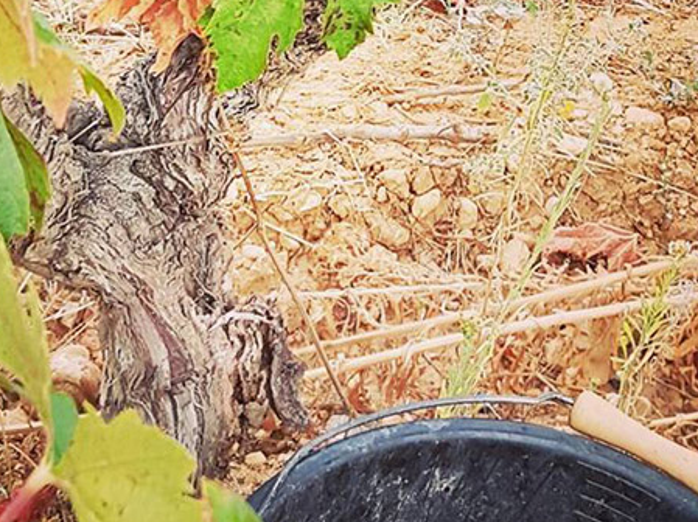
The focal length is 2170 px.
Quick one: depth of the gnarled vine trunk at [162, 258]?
1.5 m
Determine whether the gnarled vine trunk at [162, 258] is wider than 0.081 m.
yes
